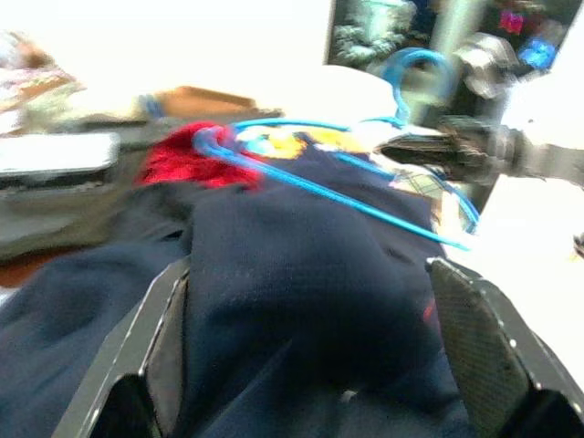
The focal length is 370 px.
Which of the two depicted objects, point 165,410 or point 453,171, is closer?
point 165,410

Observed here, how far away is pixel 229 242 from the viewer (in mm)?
98

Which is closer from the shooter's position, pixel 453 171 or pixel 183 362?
pixel 183 362

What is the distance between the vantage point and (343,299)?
0.318 feet

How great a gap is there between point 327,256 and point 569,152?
12.73 inches

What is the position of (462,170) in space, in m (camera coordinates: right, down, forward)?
(0.162, -0.046, 0.355)

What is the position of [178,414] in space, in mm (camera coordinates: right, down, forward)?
(-22, 37, 70)

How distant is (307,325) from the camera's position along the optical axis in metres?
0.098

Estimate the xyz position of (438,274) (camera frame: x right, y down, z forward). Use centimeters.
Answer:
(3.8, 1.5, 9.6)

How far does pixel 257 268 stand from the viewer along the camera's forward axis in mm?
91

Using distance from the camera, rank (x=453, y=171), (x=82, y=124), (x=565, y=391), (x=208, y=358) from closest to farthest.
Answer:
(x=565, y=391)
(x=208, y=358)
(x=453, y=171)
(x=82, y=124)

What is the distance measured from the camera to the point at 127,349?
0.069 m

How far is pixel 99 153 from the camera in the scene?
0.476 metres

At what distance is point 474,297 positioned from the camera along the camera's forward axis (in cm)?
8.1

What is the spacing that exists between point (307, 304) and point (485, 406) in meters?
0.044

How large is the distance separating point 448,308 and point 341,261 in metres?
0.028

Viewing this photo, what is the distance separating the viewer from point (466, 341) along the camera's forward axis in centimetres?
8.3

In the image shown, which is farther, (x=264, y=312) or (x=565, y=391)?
(x=264, y=312)

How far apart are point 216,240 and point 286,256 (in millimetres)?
19

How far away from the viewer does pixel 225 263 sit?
3.64 inches

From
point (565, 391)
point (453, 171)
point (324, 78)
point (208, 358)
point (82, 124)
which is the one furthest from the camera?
point (324, 78)

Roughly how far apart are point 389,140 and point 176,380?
33.5cm
